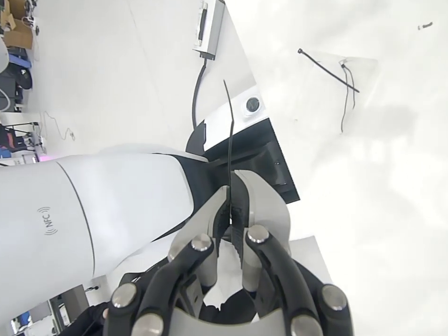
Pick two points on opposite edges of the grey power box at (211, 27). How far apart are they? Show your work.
Real span: about 12.8 cm
Edges: (197, 26), (220, 29)
Span in the image = sqrt((220 - 197)^2 + (29 - 26)^2) = 23 px
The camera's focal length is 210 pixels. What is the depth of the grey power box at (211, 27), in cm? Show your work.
Depth = focal length * real span / span in the image = 210 * 12.8 / 23 = 116.9 cm
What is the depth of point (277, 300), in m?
0.07
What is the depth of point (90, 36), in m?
2.15
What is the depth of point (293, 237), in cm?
75.5
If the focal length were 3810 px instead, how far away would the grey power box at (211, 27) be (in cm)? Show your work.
Depth = focal length * real span / span in the image = 3810 * 12.8 / 23 = 2120.3 cm
